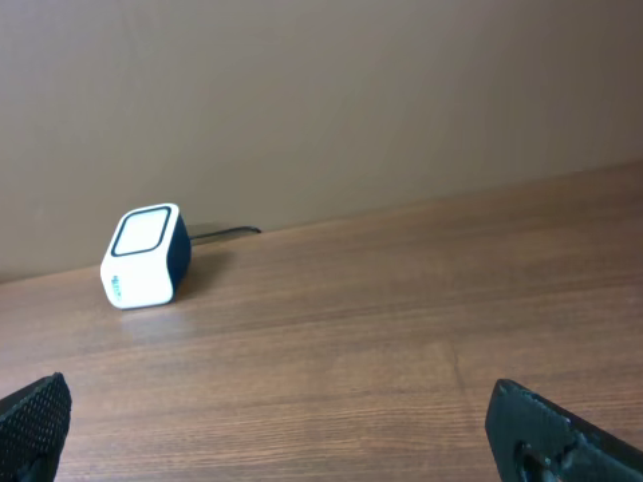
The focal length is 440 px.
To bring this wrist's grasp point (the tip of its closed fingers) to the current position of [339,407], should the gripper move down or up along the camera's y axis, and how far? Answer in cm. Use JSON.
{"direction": "down", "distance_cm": 8.9}

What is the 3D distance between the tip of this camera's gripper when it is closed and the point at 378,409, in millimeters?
244

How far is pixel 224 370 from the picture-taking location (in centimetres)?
38.4

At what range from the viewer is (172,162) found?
59.2 centimetres

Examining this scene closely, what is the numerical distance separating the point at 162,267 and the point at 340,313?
215 millimetres

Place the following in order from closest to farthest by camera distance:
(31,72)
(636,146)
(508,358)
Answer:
(508,358)
(31,72)
(636,146)

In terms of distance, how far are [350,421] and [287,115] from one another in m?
0.392

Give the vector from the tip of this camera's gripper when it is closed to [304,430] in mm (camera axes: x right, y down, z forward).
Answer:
(-3, 101, 217)

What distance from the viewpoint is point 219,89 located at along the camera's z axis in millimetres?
548

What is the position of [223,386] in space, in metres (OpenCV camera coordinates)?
(-0.085, 0.125, 0.367)

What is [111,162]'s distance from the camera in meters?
0.591

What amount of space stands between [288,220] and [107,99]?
0.296 meters

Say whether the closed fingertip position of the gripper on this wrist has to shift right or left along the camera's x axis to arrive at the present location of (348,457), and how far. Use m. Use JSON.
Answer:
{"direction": "right", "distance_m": 0.027}

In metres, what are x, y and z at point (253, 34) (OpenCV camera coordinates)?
(-0.083, -0.251, 0.519)

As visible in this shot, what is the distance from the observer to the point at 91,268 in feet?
2.146

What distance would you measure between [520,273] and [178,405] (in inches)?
13.12

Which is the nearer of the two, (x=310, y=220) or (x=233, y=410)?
(x=233, y=410)

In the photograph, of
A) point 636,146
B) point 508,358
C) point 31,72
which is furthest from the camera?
point 636,146

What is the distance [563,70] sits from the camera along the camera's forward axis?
54.6 centimetres

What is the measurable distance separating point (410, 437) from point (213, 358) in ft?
0.639

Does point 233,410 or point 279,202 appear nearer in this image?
point 233,410

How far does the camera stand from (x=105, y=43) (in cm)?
51.9

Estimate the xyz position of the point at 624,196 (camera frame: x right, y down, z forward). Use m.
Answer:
(0.341, -0.051, 0.524)

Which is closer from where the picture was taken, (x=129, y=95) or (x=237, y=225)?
(x=129, y=95)

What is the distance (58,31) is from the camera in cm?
51.0

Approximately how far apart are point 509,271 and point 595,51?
0.303 meters

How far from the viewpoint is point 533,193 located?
1.879 feet
